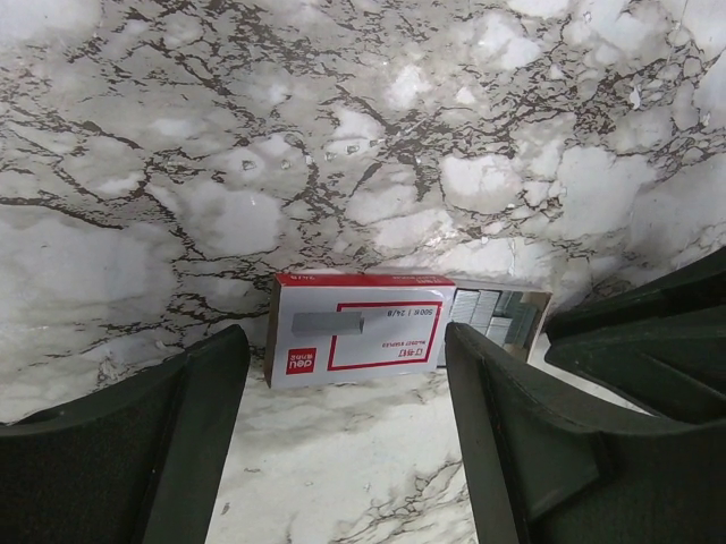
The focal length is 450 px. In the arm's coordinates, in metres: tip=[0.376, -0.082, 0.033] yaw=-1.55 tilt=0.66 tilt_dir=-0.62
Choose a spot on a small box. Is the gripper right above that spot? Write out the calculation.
Small box: at (342, 328)
Going straight down, the gripper lands at: (339, 326)
Offset right in the picture ≈ 0.001 m
Offset up in the picture ≈ -0.001 m
Picture right, in the arm's axes = (cos(yaw), sin(yaw)) = (cos(-1.55), sin(-1.55)) = (0.021, -1.000)
Picture up, in the arm's axes = (-sin(yaw), cos(yaw)) = (1.000, 0.021)
Move = offset right * picture right + offset up * picture up = 0.001 * (0.021, -1.000) + (-0.001) * (1.000, 0.021) = (-0.001, -0.001) m
Goal = tip + move = (0.376, -0.082) + (-0.001, -0.001) = (0.375, -0.083) m
Length of the move = sqrt((-0.001)^2 + (-0.001)^2) = 0.001 m
Lined up (within 0.02 m)? 0.001 < 0.02, so yes
